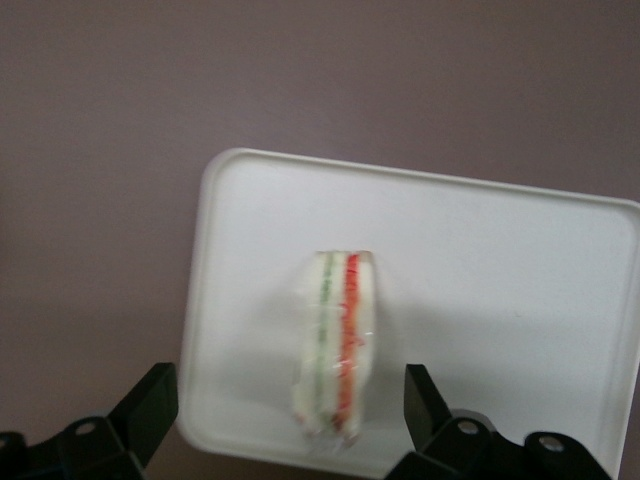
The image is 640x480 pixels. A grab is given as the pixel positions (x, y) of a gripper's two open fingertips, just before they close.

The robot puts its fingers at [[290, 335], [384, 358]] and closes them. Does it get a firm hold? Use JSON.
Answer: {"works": true}

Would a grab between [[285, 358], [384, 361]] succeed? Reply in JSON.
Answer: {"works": true}

